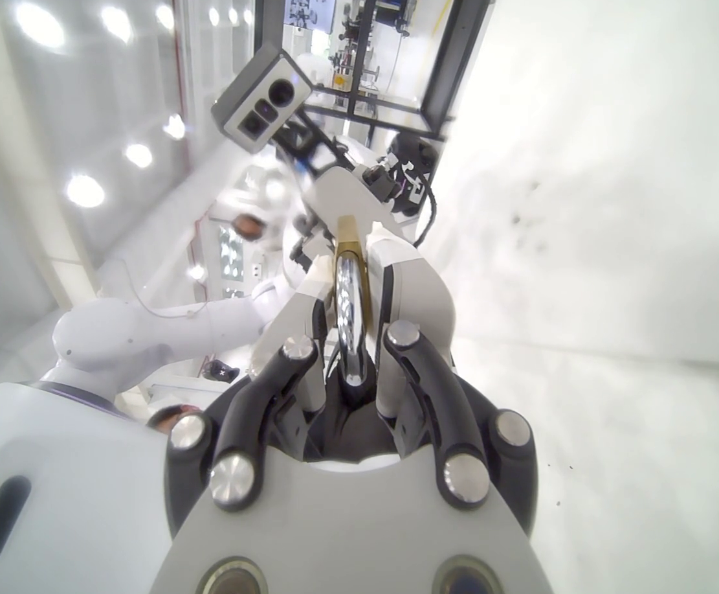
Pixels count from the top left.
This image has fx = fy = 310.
[INFO] the surface at (x=495, y=103) range from camera (mm): 338
[INFO] the surface at (x=575, y=564) depth estimate (mm): 183
[INFO] true distance the surface at (x=495, y=103) to the surface at (x=41, y=221) (mm): 4238
[INFO] depth reading for the surface at (x=314, y=298) (mm): 102
